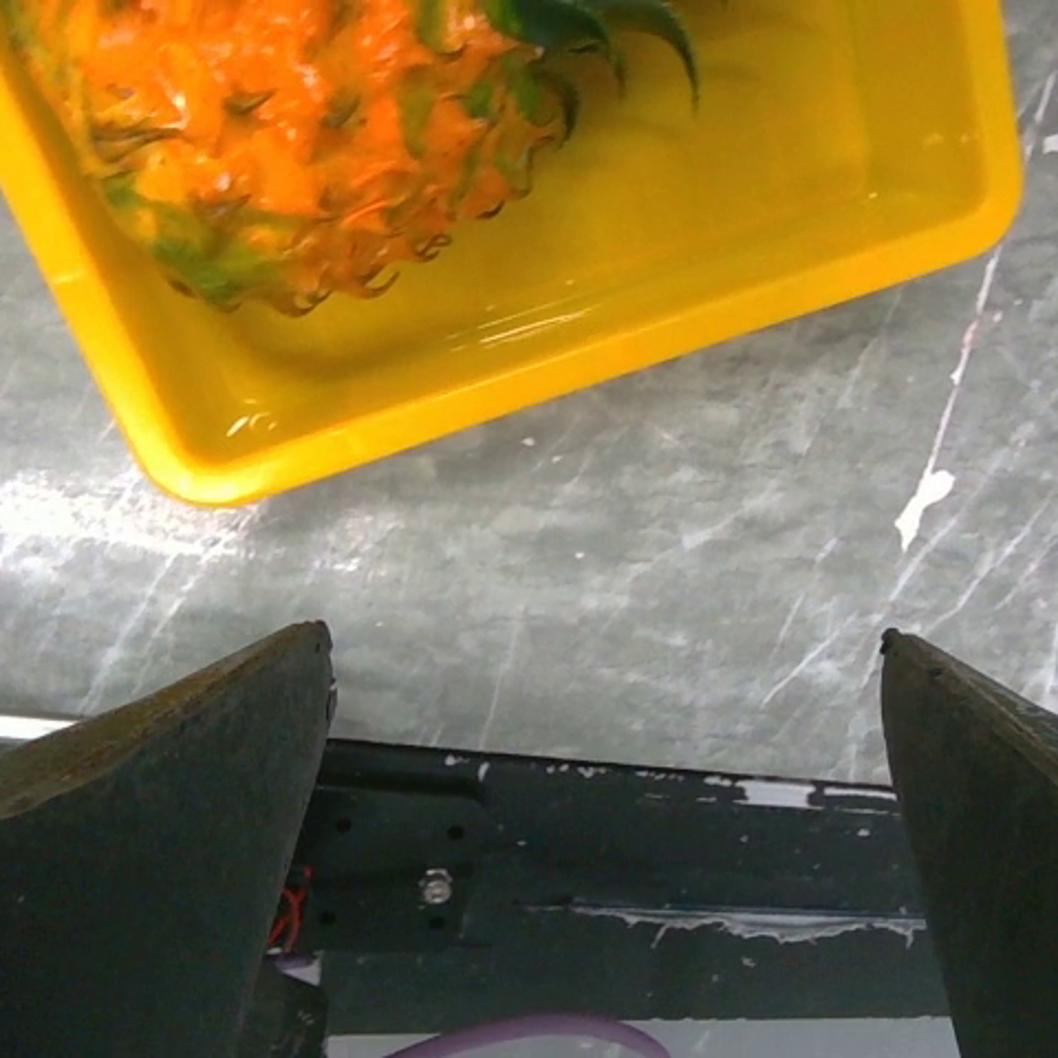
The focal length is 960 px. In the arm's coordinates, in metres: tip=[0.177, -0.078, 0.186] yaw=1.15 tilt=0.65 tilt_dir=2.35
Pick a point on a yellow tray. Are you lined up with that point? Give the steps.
Yellow tray: at (717, 219)
Spot straight below the gripper: (480, 436)
Offset right in the picture ~ 0.077 m
Offset up in the picture ~ 0.070 m
Picture right, in the arm's axes = (cos(yaw), sin(yaw)) = (cos(1.15), sin(1.15)) = (0.408, 0.913)
Picture up, in the arm's axes = (-sin(yaw), cos(yaw)) = (-0.913, 0.408)
Move = offset right * picture right + offset up * picture up = 0.077 * (0.408, 0.913) + 0.070 * (-0.913, 0.408) = (-0.032, 0.099) m
New position = tip + move = (0.177, -0.078) + (-0.032, 0.099) = (0.145, 0.021) m
Distance to move = sqrt((-0.032)**2 + 0.099**2) = 0.104 m
Lined up (within 0.02 m)? 0.104 >= 0.02, so no
